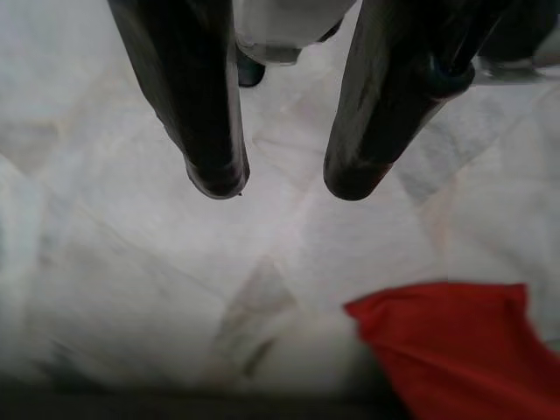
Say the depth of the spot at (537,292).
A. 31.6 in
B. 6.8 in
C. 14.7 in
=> A
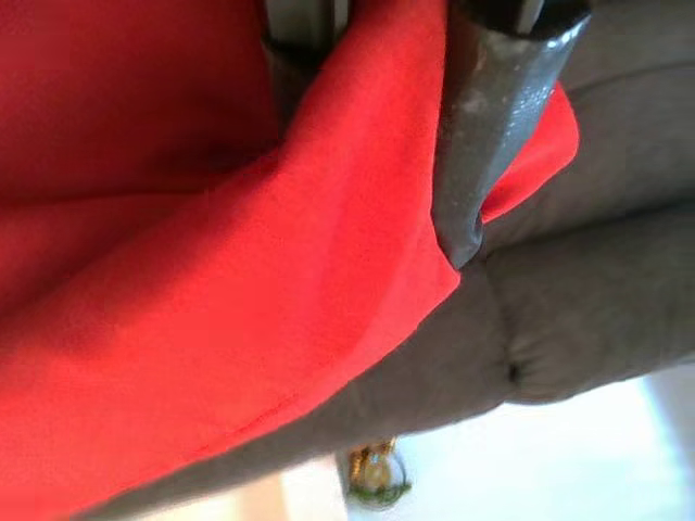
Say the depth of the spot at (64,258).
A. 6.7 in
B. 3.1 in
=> B
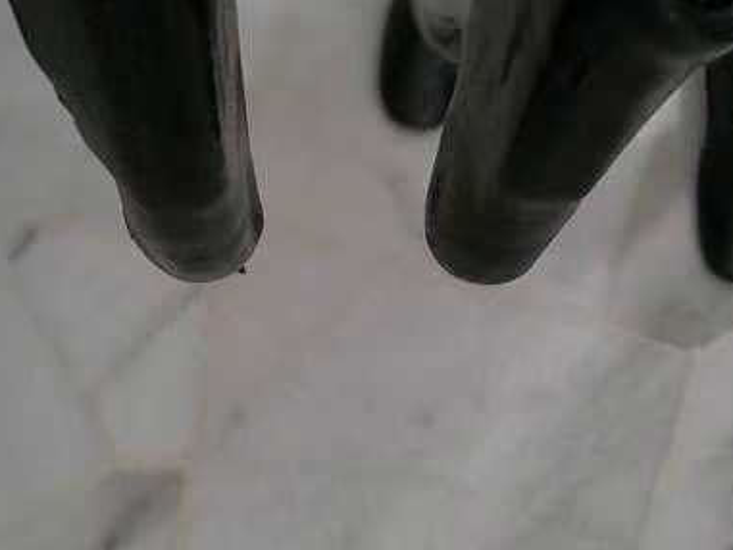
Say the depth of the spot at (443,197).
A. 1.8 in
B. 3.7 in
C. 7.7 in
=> B
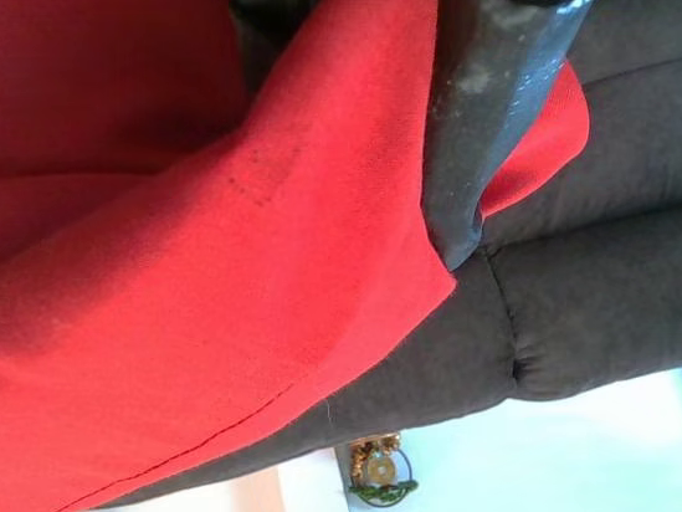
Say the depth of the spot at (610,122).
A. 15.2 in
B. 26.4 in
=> B
